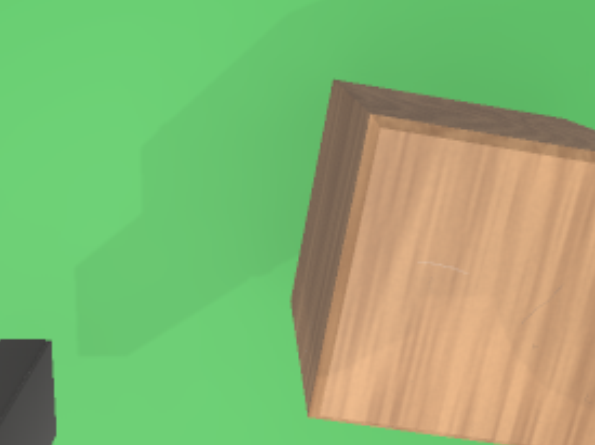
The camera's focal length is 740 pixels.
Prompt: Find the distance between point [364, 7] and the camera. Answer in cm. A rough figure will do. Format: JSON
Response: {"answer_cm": 14}

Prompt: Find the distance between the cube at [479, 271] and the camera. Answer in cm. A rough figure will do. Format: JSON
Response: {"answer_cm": 11}

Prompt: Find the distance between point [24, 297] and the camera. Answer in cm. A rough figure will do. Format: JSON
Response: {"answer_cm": 15}

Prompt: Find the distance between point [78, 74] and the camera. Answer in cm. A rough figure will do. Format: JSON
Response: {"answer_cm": 14}

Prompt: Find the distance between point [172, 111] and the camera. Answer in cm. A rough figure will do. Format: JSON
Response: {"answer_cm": 14}

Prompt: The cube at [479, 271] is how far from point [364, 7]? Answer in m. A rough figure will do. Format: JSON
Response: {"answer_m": 0.06}

